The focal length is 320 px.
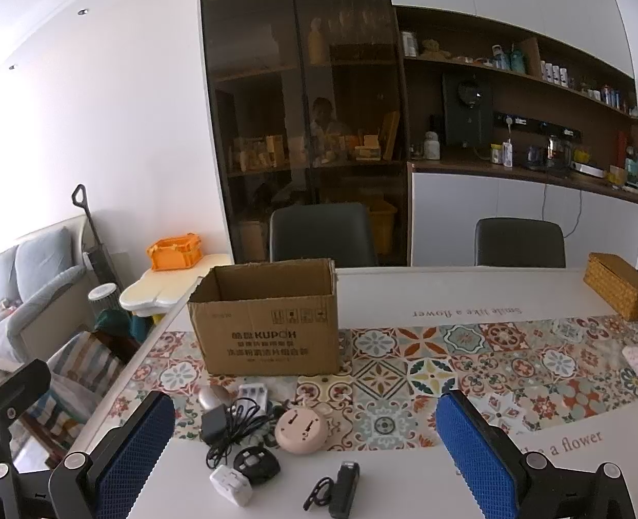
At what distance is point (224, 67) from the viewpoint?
118.8cm

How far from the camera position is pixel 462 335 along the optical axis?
0.569 m

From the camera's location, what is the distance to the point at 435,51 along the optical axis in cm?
125.9

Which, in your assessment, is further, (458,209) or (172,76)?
(172,76)

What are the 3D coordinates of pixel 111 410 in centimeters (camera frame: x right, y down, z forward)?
(-36.8, 25.4, 42.3)

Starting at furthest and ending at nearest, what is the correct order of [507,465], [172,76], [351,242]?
[172,76] → [351,242] → [507,465]

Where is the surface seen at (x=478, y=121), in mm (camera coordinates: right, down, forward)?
(825, -743, 1395)

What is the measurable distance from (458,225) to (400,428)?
106.3 cm

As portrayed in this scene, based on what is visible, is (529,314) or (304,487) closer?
(304,487)

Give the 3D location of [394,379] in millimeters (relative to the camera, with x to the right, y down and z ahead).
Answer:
(126, 192, 482)

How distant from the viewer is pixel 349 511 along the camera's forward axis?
26.6 cm

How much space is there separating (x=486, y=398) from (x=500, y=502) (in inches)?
17.53

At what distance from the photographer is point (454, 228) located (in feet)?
4.134

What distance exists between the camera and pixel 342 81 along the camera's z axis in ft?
4.257

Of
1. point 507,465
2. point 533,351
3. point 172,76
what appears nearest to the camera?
point 507,465

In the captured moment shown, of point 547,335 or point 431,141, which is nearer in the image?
point 547,335

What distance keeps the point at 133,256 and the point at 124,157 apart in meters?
0.681

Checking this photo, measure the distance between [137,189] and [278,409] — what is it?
72.37 inches

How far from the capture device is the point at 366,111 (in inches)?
53.76

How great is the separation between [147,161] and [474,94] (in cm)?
187.2

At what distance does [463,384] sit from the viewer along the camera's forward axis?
449mm

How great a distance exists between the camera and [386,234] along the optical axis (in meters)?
1.500

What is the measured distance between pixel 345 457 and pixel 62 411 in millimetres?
525
